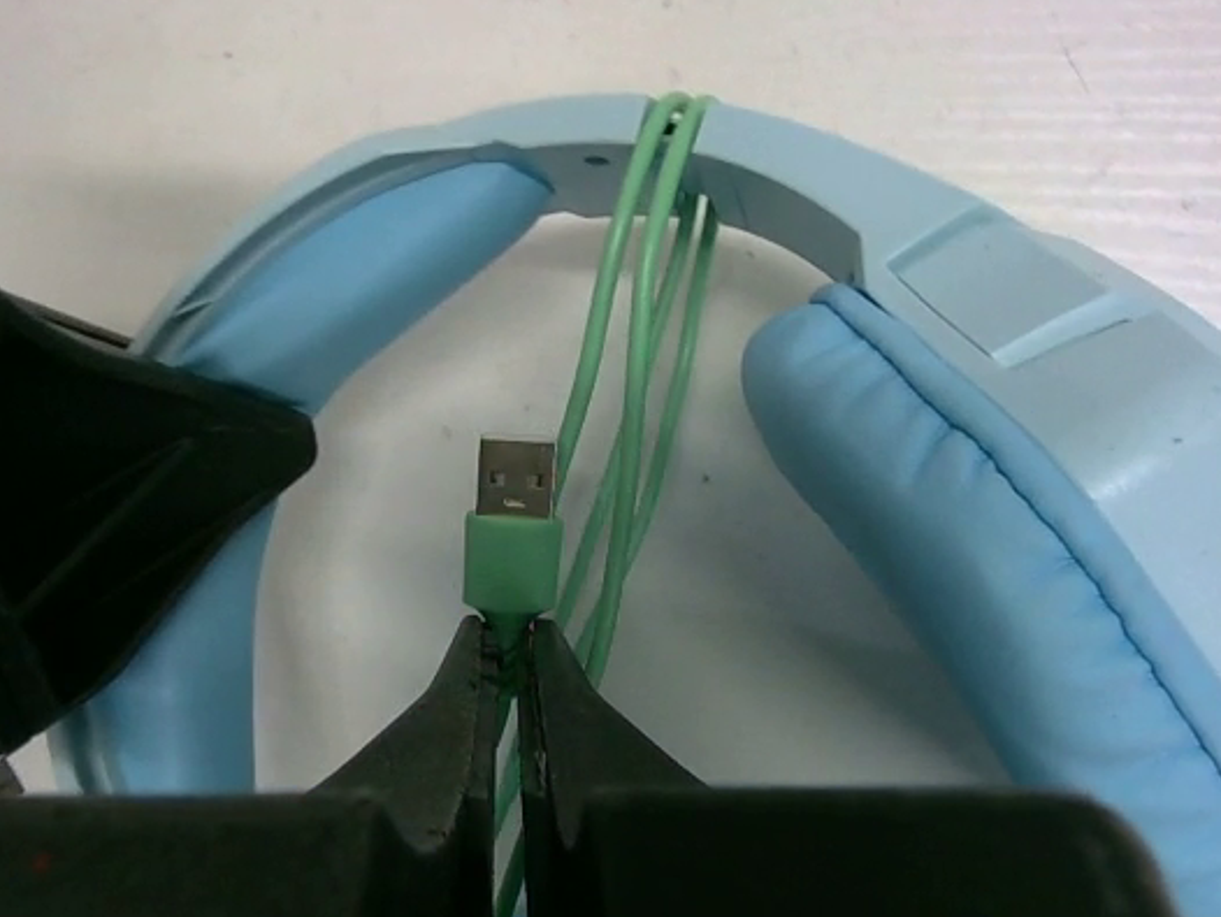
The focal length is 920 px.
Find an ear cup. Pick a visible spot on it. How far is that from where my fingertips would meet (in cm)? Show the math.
Where the fingertips would meet: pixel (503, 639), depth ≈ 14.9 cm
Ear cup: pixel (1096, 697), depth ≈ 10.2 cm
Forward = object depth - fingertip depth = 10.2 - 14.9 = -4.7 cm
Right of the fingertips ≈ 6.8 cm
Down from the fingertips ≈ 0.0 cm
Straight-line distance = sqrt(forward^2 + right^2 + down^2) = sqrt((-4.7)^2 + 6.8^2 + 0.0^2) = 8.3 cm
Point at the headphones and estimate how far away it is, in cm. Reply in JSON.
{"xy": [1017, 430], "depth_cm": 10.9}
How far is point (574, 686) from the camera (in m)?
0.109
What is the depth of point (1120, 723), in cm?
10.1
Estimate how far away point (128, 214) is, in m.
0.266
